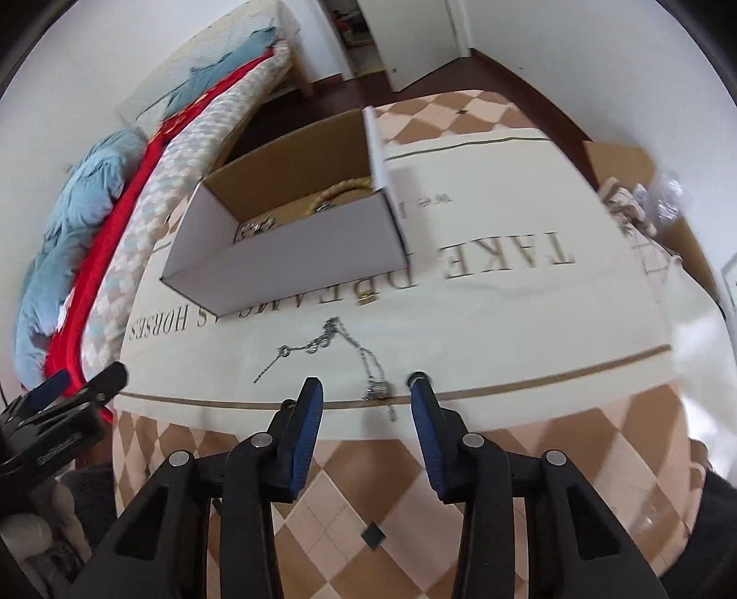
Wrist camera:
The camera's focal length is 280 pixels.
The range from the camera to the spot at pixel (266,227) is 26.3cm.
The spot at pixel (504,151) has a depth from the camera of 21.5cm.
The 3D distance between the spot at pixel (266,227) and the spot at pixel (355,238) comes to 14.4cm.
The distance from the camera to the spot at pixel (355,238) is 16.1cm.
The spot at pixel (179,393) appears at a camera distance of 21.7cm.
The actual distance between the spot at pixel (419,543) and the spot at pixel (165,417) is close to 24.4cm.
The distance between the camera and the spot at pixel (419,543) comes out to 11.9cm.
